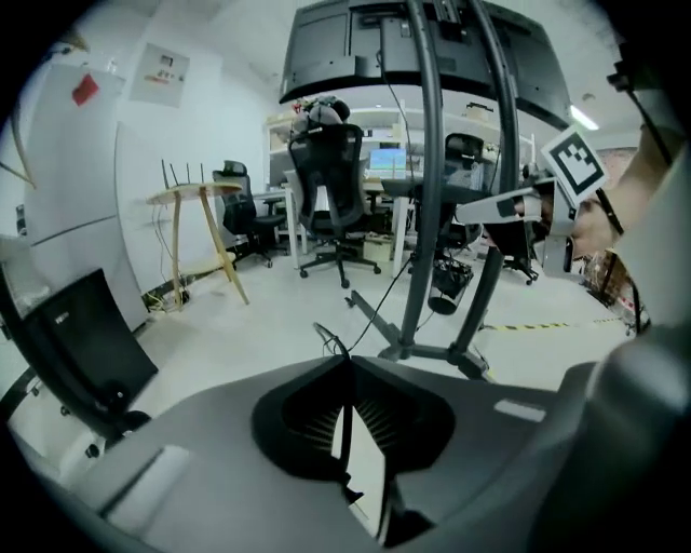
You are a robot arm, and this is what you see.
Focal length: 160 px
farther item, the point at 266,347 vs the point at 310,216 = point at 310,216
d(the point at 341,294, the point at 364,295) (centimeters) = 14.9
camera-to-point at 267,366 distance (centimeters) = 55.3
depth to the point at 285,255 (centimeters) = 185.9
the point at 364,295 distance from viewpoint (centimeters) = 105.3
